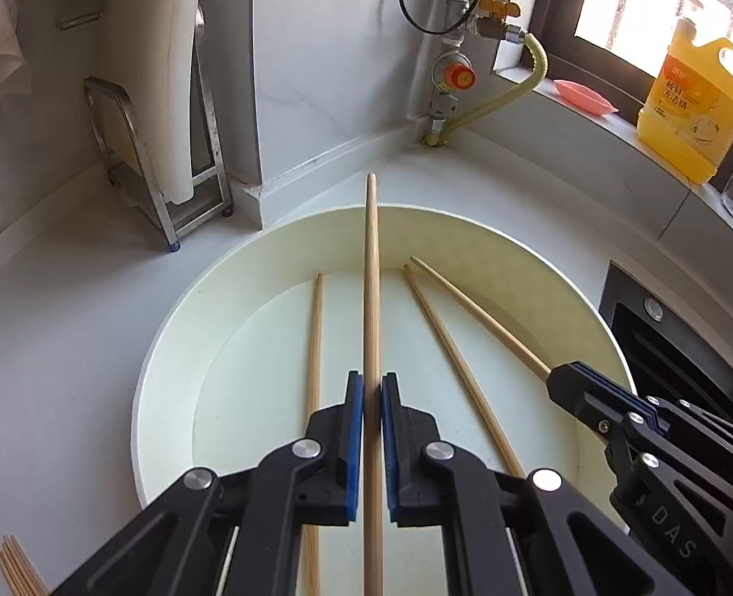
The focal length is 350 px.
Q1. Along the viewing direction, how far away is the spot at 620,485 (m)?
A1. around 0.073 metres

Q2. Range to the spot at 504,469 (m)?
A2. around 0.186 metres

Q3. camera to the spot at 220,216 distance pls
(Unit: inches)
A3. around 13.4 inches

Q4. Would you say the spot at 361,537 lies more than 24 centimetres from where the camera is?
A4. no

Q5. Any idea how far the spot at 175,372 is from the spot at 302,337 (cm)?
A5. around 9.0 centimetres

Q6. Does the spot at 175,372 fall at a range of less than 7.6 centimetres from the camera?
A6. no

